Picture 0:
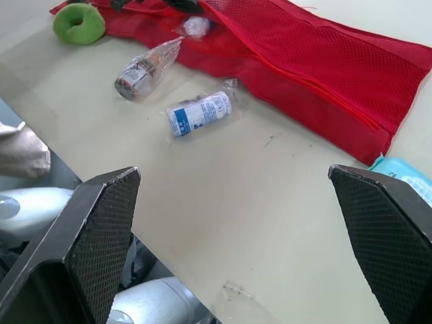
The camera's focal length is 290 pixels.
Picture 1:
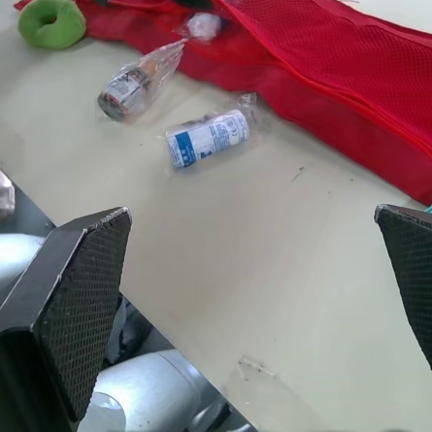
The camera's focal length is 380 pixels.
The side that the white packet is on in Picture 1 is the left.
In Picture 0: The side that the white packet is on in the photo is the left.
